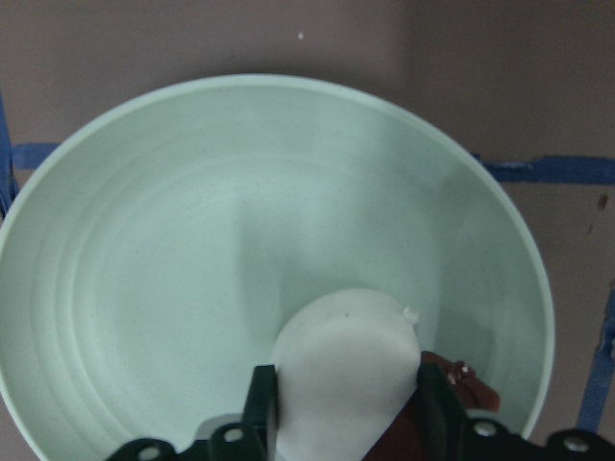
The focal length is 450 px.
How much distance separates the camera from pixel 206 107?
0.458ft

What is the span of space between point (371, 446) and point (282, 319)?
0.056 metres

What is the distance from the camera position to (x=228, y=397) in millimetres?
190

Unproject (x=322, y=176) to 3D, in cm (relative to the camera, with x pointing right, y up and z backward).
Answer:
(0.4, 2.0, -15.8)

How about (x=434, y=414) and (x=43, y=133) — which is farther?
(x=43, y=133)

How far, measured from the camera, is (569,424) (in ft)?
0.638

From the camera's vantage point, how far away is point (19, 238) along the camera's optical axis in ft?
0.489

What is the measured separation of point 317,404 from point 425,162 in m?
0.088

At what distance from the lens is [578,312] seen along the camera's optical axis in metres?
0.177

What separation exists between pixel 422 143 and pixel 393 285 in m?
0.058

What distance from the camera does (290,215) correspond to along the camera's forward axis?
0.164 m

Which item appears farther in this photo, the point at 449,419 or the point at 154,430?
the point at 154,430

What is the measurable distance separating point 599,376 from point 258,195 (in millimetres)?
160

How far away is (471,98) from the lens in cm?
15.3

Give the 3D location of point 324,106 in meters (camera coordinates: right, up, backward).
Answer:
(0.004, 0.039, -0.137)

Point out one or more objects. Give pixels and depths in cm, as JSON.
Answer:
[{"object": "white bun", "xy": [346, 375], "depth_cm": 14.7}]

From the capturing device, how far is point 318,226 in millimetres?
165
